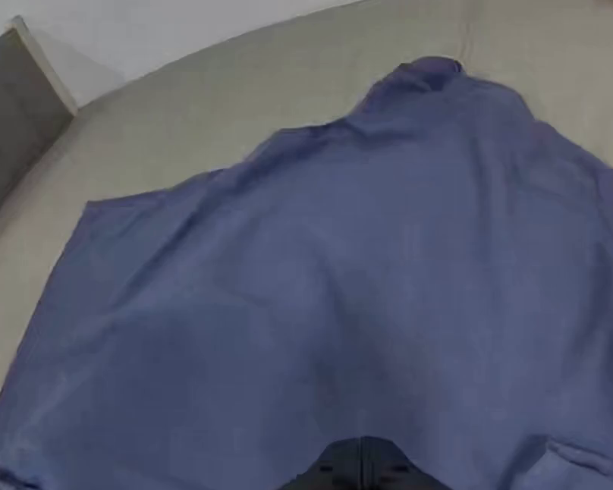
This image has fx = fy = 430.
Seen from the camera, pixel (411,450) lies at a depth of 24.3 cm.
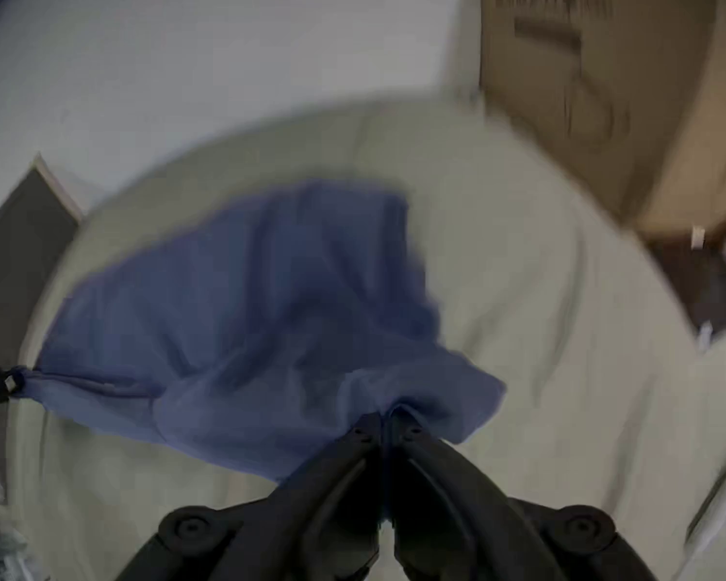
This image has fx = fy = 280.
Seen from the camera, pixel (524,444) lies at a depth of 13.4 cm.
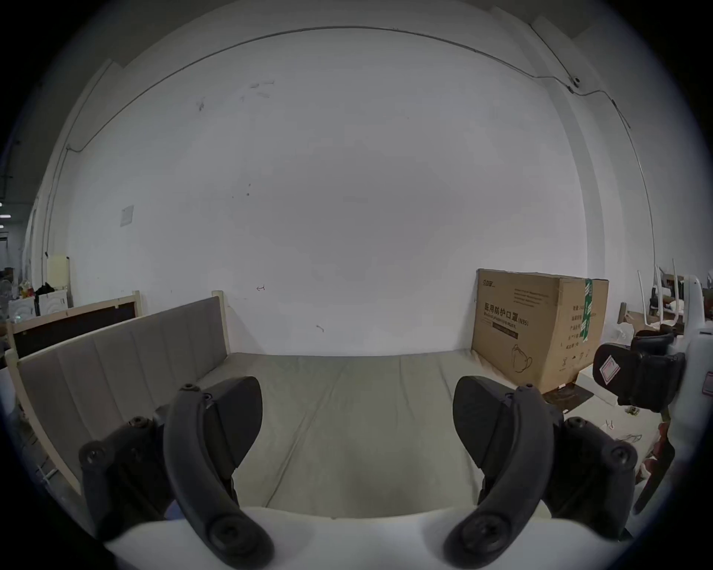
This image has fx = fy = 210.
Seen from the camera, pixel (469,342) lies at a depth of 118.2 cm.
